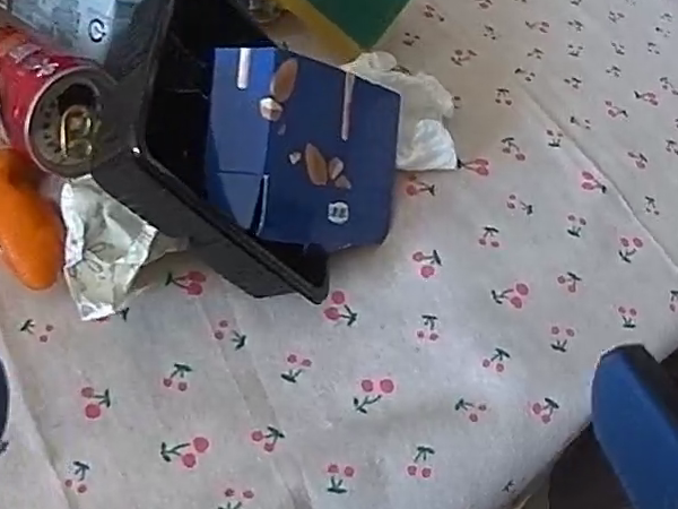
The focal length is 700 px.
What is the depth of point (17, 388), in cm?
25.1
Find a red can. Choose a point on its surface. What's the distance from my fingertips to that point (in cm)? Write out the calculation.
Where the fingertips would meet: pixel (296, 337), depth ≈ 13.1 cm
Red can: pixel (42, 95), depth ≈ 26.0 cm
Forward = object depth - fingertip depth = 26.0 - 13.1 = 12.9 cm
Right of the fingertips ≈ -10.0 cm
Down from the fingertips ≈ -5.9 cm
Total distance = √(forward² + right² + down²) = √(12.9² + (-10.0)² + (-5.9)²) = 17.4 cm
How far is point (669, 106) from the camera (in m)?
0.403
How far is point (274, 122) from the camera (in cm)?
25.2
